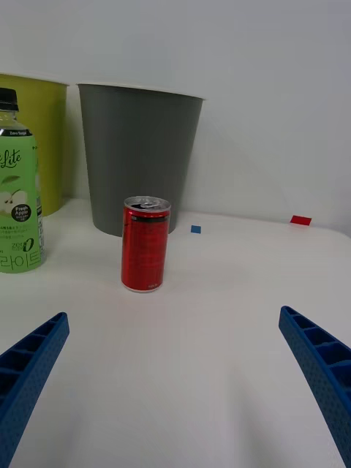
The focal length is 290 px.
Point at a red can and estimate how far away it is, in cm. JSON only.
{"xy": [145, 227], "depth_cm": 31.0}
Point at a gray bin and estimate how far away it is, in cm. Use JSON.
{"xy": [126, 142], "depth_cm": 41.3}
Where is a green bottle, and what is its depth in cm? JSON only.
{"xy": [21, 227], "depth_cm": 33.1}
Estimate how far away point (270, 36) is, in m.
0.506
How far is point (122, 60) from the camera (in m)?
0.532
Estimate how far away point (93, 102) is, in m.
0.400
